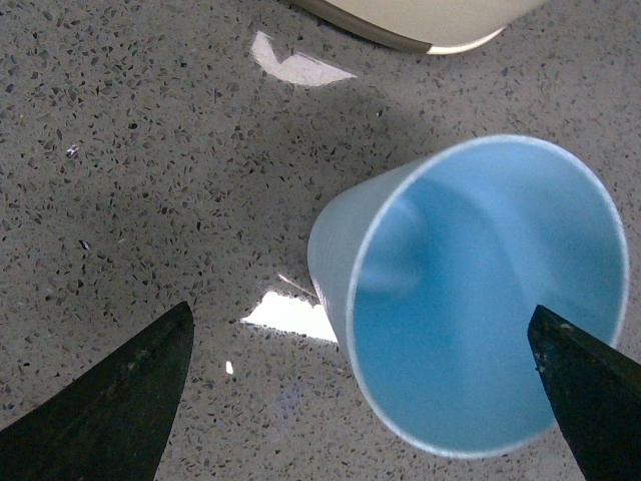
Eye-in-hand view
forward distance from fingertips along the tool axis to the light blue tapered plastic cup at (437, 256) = 6 centimetres
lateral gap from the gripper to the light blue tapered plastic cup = right 4 centimetres
